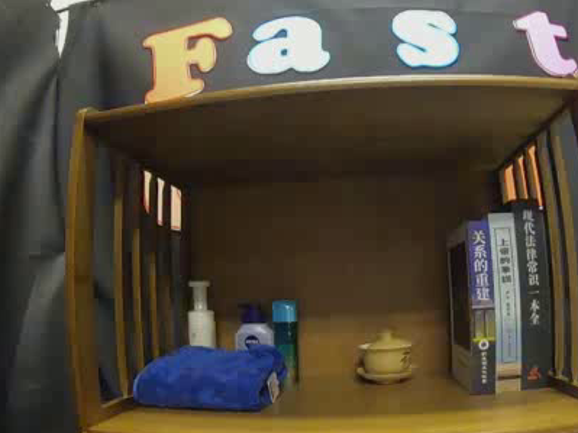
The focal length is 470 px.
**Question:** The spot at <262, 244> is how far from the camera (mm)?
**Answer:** 847 millimeters

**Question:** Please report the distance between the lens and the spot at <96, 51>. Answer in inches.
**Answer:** 56.1 inches

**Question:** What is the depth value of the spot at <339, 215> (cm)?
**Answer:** 83.8 centimeters

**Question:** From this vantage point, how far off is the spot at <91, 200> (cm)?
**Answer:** 53.6 centimeters

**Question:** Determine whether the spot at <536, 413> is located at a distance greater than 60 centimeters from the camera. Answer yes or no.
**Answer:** no

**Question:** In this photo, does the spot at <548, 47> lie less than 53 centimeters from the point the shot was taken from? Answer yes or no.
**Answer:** no

